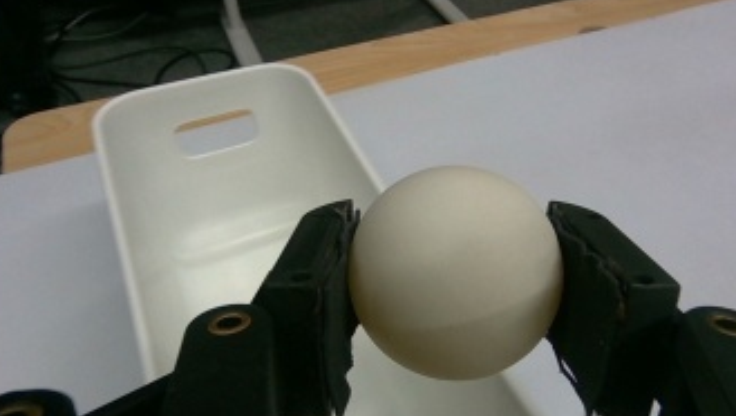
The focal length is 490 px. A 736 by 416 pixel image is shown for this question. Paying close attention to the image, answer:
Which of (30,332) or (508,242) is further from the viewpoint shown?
(30,332)

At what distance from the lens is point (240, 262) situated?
0.28 metres

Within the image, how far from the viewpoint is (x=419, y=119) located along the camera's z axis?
371mm

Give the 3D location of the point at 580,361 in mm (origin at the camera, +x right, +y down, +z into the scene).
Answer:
(37, 27, 81)

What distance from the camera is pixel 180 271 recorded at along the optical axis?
273mm

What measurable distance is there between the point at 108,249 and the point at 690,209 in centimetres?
36.7

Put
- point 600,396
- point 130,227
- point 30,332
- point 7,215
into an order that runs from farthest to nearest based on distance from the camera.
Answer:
point 7,215 > point 30,332 > point 130,227 > point 600,396

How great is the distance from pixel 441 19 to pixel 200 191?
1678 mm

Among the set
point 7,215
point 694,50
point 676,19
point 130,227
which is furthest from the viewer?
point 676,19

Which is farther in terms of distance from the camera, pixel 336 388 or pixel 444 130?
pixel 444 130

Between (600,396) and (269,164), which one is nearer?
(600,396)

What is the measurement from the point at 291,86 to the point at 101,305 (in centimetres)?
15.4

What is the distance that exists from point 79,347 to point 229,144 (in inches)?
6.27

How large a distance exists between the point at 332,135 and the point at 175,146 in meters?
0.09

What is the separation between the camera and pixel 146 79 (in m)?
1.52

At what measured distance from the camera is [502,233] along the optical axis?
0.09 m

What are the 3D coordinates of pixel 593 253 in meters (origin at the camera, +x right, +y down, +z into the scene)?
(0.039, 0.008, 0.081)

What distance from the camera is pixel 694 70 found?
1.392ft

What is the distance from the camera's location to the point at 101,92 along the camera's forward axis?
1474mm

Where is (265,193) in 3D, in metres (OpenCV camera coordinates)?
(-0.060, -0.008, 0.293)

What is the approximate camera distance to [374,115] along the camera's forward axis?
0.38 m

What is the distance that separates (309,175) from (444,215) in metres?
0.20

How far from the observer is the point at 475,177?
0.09 metres
